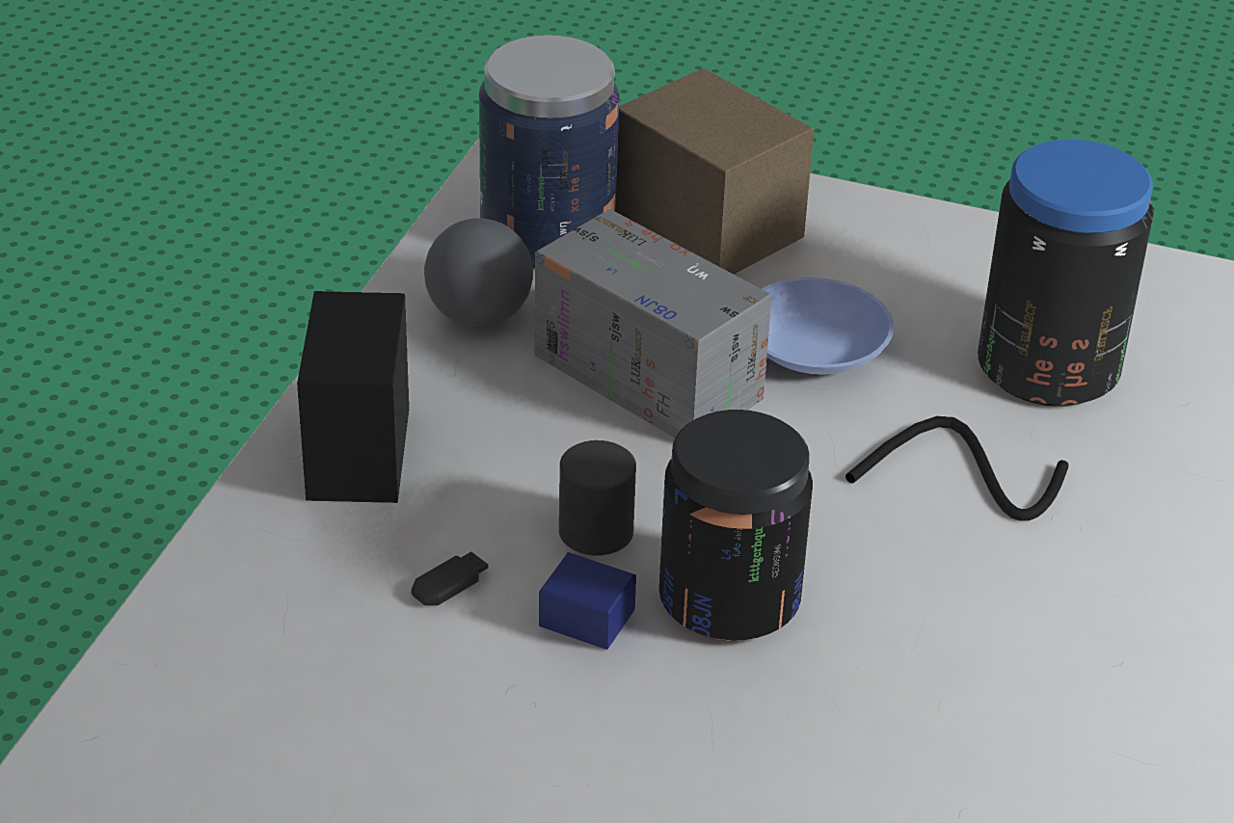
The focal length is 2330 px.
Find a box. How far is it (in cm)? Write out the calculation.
Position in the image: (354, 396)
Edges: (350, 501), (355, 292)
Size in the image = √((355 - 350)² + (501 - 292)²) = 209 px
Physical size ≈ 11.8 cm
Depth = focal length × physical size / size in the image = 2330 × 11.8 / 209 = 131.6 cm
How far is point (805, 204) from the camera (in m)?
1.504
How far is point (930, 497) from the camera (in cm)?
131.8
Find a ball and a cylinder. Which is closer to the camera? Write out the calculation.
Ball: pixel (478, 272), depth ≈ 138.9 cm
Cylinder: pixel (597, 497), depth ≈ 124.5 cm
Compare the depths: 124.5 < 138.9
Closer to the camera: cylinder
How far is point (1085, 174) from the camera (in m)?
1.330
